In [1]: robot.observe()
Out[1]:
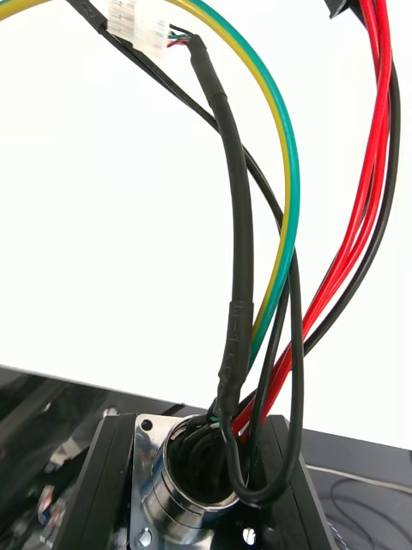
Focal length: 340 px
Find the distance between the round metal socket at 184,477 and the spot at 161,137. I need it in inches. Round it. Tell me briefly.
The distance is about 12 in.

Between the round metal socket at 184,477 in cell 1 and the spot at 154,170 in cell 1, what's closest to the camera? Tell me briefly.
The round metal socket at 184,477 in cell 1, I think.

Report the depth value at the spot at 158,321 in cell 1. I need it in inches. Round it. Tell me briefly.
The depth is 16 in.

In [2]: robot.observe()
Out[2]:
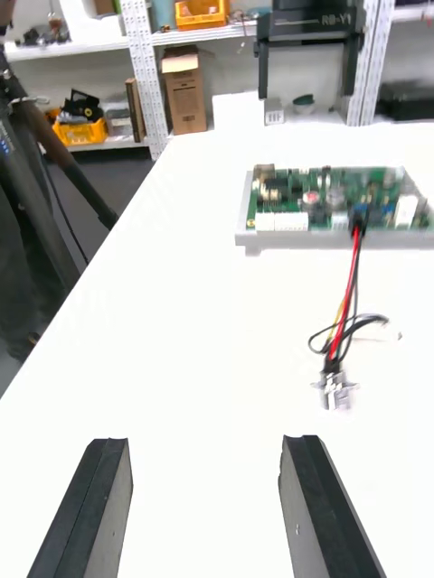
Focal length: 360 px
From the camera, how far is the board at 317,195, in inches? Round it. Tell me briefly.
Approximately 16 in.

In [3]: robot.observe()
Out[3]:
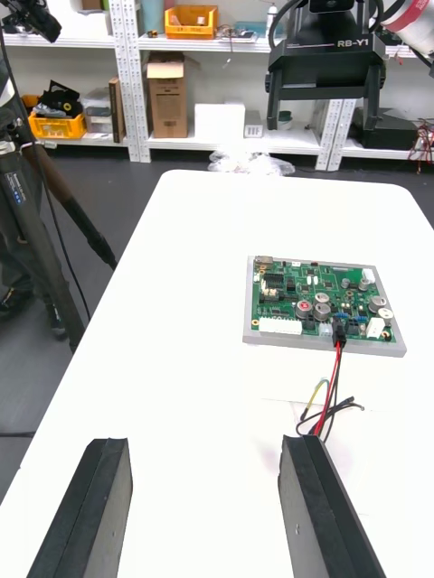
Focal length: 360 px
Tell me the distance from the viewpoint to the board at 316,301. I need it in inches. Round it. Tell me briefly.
About 19 in from the camera.

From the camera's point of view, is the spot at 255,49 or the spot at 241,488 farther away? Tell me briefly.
Farther: the spot at 255,49

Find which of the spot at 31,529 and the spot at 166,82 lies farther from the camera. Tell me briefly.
The spot at 166,82 is deeper.

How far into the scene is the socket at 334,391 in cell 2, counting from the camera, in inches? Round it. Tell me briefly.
It's 15 in away.

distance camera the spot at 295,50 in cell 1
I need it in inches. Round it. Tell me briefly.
Looks like 10 in.

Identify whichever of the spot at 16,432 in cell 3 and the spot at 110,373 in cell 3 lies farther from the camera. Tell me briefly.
The spot at 16,432 in cell 3 is the farther one.

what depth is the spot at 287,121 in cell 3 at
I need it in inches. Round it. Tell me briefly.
The camera is 109 in from the spot at 287,121 in cell 3.

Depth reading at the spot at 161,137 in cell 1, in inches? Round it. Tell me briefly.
It's 13 in away.

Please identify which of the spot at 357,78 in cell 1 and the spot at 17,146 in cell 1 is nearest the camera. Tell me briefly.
That's the spot at 357,78 in cell 1.

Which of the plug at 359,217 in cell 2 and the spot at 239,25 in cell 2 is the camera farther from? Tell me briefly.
Farther: the spot at 239,25 in cell 2

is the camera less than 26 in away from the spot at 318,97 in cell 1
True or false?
True.

